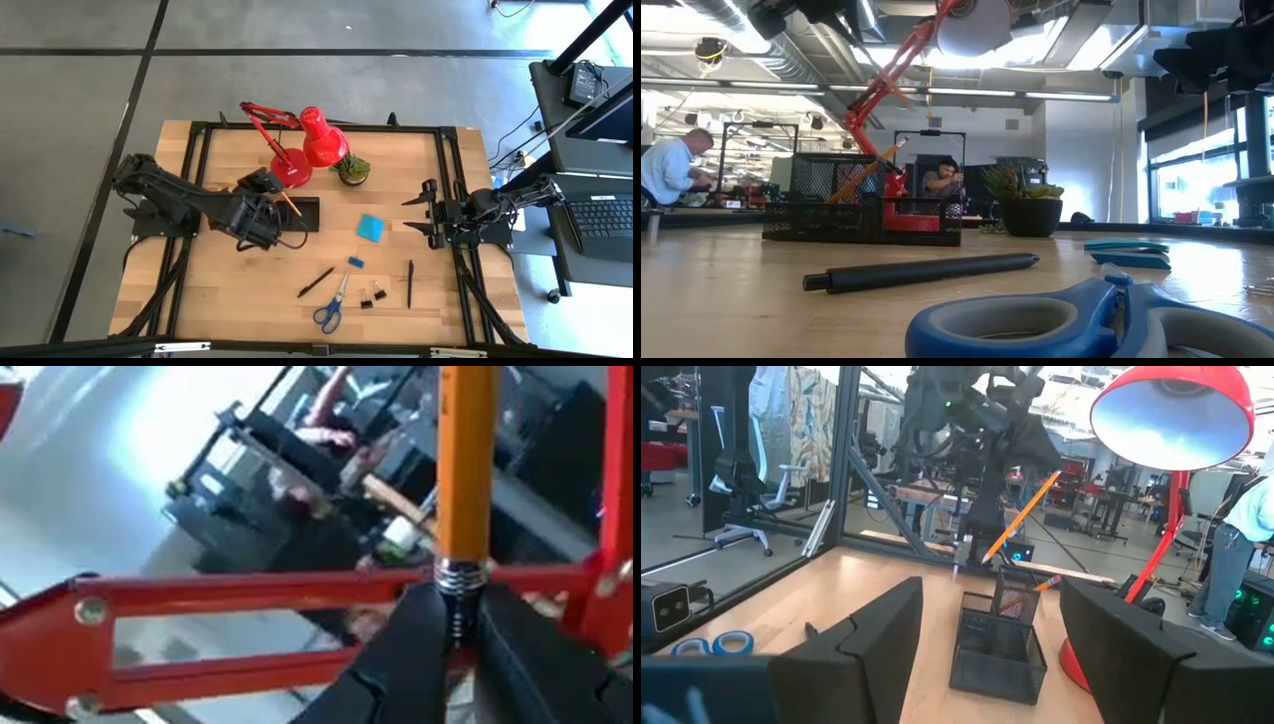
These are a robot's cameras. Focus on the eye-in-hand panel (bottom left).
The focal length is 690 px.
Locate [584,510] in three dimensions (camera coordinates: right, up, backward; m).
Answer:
(1.113, 0.140, -2.757)

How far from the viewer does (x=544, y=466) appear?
2.752m

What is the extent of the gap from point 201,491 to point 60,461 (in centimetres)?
185.4

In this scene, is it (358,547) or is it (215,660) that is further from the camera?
(358,547)

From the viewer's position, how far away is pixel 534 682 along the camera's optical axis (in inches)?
2.78

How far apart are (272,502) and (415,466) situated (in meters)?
0.716

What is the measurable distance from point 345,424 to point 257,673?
334.5 cm

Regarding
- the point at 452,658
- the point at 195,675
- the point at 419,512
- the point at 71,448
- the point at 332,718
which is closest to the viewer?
the point at 332,718

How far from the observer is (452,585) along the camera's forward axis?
0.310 feet

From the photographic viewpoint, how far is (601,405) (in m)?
2.736

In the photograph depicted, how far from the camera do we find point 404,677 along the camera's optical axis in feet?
0.237

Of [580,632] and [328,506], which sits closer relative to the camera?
[580,632]

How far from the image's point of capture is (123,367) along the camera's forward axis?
15.400 ft

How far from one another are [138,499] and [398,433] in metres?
2.018

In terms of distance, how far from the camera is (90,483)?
4662 mm

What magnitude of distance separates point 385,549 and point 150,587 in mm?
3092

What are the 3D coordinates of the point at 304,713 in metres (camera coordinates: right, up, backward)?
(-0.001, -0.016, -0.066)

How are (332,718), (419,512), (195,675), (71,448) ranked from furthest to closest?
(71,448), (419,512), (195,675), (332,718)

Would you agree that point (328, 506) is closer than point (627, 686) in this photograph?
No

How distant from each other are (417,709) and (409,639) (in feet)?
0.055

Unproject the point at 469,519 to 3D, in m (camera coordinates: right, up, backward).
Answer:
(0.019, 0.003, -0.084)

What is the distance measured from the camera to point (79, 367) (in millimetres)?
4737

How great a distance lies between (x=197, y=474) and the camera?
128.84 inches
